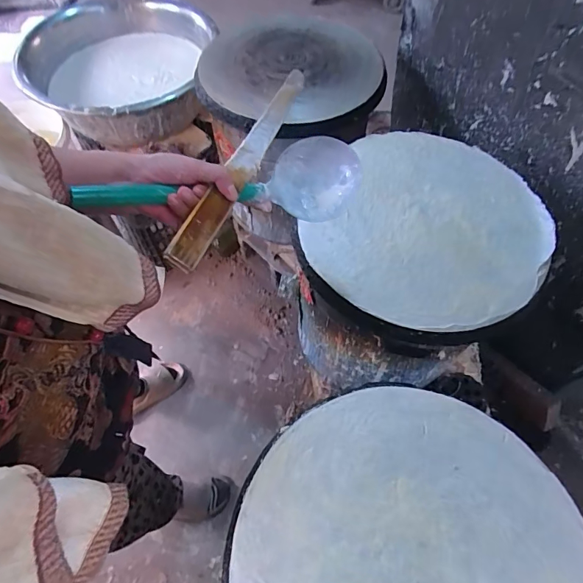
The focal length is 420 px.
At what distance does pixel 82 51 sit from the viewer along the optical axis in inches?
47.08

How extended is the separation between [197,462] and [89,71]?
120.6cm

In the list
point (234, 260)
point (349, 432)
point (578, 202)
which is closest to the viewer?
point (349, 432)

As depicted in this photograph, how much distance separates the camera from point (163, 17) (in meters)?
1.21

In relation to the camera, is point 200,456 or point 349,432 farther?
point 200,456

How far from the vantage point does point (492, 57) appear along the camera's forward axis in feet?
2.53

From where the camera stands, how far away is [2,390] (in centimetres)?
23.1

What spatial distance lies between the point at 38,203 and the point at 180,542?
1280 mm

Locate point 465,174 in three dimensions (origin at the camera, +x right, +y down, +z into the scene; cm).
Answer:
(29.5, -19.9, 70.7)

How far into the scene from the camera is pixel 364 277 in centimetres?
60.5

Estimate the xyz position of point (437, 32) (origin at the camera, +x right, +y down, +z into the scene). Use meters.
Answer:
(0.302, -0.537, 0.863)

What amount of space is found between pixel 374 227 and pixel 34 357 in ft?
1.64

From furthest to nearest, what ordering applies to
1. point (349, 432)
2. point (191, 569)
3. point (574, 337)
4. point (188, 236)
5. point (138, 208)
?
point (191, 569) > point (574, 337) > point (349, 432) > point (138, 208) > point (188, 236)

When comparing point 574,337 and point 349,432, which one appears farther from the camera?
point 574,337

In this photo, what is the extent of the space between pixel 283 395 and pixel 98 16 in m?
1.26

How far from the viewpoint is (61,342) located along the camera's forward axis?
0.29 meters

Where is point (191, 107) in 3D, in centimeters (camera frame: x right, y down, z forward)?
(-26.5, -49.0, 110.9)

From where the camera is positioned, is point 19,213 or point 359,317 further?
point 359,317

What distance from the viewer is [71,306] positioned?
298 millimetres

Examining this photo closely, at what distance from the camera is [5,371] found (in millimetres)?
234

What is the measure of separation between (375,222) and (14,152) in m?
0.49

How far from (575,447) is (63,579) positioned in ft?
5.12

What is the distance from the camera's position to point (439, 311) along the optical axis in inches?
22.57
